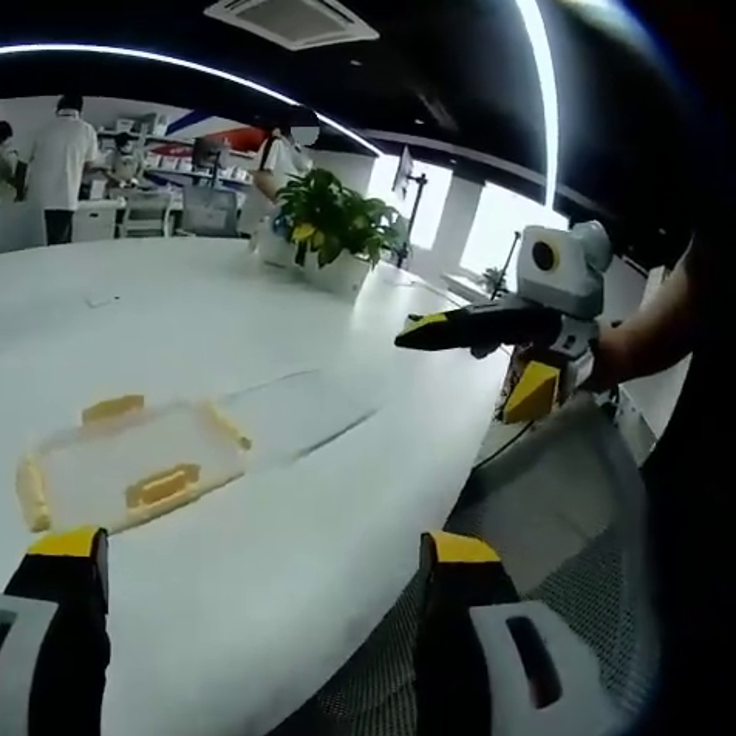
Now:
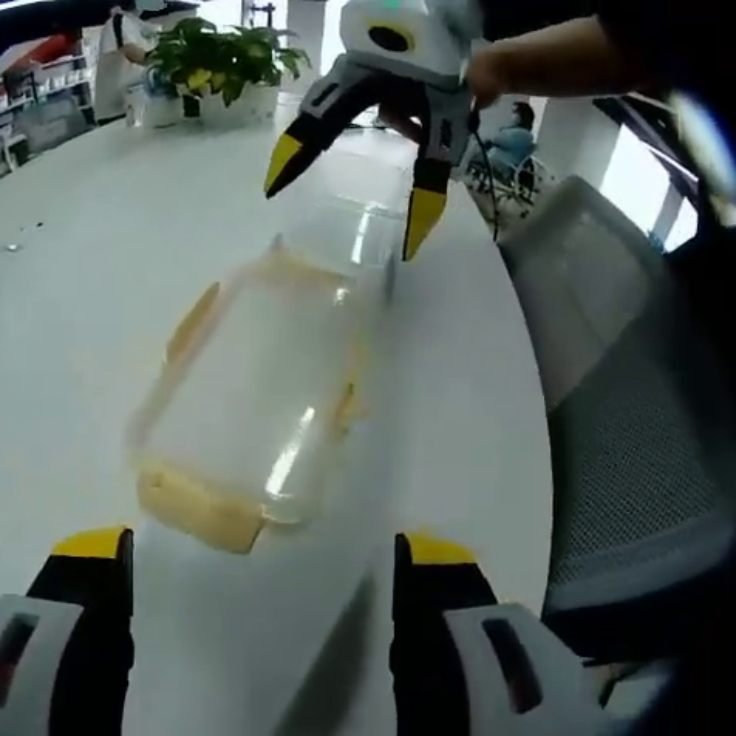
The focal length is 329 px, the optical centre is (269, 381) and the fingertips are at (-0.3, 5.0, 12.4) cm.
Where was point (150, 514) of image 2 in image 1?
[19, 498]
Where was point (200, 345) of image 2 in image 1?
[114, 428]
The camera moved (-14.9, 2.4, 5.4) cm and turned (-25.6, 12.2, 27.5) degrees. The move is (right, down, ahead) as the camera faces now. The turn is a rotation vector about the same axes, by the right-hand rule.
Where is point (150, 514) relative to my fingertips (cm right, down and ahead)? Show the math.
Same point in image 1: (19, 498)
Lens distortion: too large to triangulate
Estimated depth ≈ 14.8 cm
Right of the camera ≈ -5.9 cm
Down from the camera ≈ 6.7 cm
From the fingertips = (right, down, depth) - fingertips = (-5.9, 6.7, 14.8) - (-0.3, 5.0, 12.4) = (-5.6, 1.7, 2.4) cm
Between the fingers? no
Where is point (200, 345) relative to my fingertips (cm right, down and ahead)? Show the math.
Same point in image 1: (114, 428)
Lens distortion: small
With the camera's turn undone = (114, 428) rotated by (25.6, -12.2, -27.5) degrees = (32, 374)
Parallax in x = 32 - 200 = -168 px
Pixels from centre = 32 - 269 = -237 px
Depth = (focal length * move right - pixels from centre * move ahead) / parallax = (329 * (-14.9) - (-237) * 5.4) / (-168) = (-4902.1 - (-1279.8)) / (-168) = -3622.3 / (-168) = 21.6 cm
Right of the camera = (x - centre x) * depth / focal length = (200 - 269) * 21.6 / 329 = -4.5 cm
Down from the camera = (y - centre y) * depth / focal length = (345 - 381) * 21.6 / 329 = -2.4 cm
From the fingertips = (right, down, depth) - fingertips = (-4.5, -2.4, 21.6) - (-0.3, 5.0, 12.4) = (-4.2, -7.4, 9.2) cm
Between the fingers? no
